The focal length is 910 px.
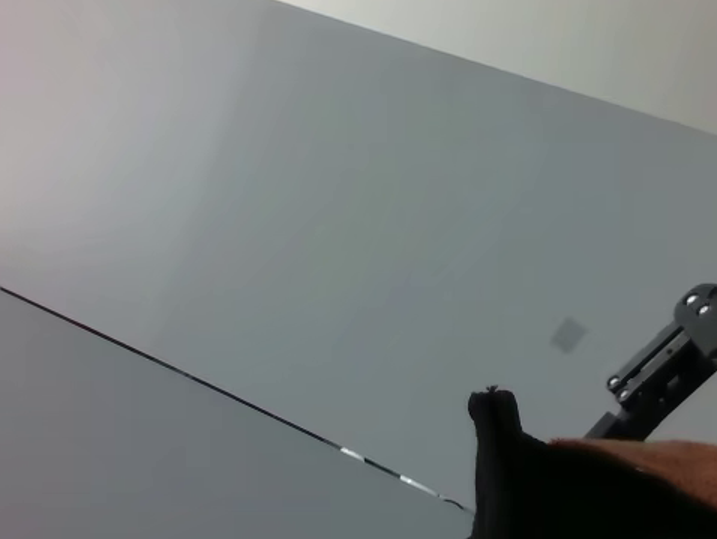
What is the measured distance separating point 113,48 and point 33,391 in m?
0.35

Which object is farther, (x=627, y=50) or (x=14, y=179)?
(x=627, y=50)

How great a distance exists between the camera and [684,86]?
7.412ft

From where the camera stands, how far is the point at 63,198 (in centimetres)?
97.8

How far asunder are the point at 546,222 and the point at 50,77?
1.764ft

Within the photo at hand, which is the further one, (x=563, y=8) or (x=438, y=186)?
(x=563, y=8)

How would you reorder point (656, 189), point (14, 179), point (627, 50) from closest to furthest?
point (656, 189), point (14, 179), point (627, 50)

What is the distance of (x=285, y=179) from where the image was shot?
0.89 m

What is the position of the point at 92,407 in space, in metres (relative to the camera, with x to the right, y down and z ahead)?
(-0.255, 0.132, 0.869)

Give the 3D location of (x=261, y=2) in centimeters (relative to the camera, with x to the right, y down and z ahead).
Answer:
(-9.3, -25.6, 87.3)

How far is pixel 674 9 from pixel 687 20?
40 mm

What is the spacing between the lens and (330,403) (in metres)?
0.91

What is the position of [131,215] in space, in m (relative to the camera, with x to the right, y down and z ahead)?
(-0.239, -0.057, 0.954)

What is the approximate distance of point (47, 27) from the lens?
952 millimetres

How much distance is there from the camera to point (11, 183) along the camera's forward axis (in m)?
1.00

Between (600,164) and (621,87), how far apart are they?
1652 millimetres

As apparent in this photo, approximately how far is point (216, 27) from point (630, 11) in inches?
64.35

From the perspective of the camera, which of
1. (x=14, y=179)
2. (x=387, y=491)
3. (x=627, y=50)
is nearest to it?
(x=387, y=491)

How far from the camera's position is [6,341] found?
3.055ft

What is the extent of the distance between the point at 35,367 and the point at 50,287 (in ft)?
0.41

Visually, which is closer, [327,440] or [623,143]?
[623,143]

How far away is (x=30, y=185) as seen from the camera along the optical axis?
0.99 metres

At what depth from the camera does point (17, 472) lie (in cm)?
76.3
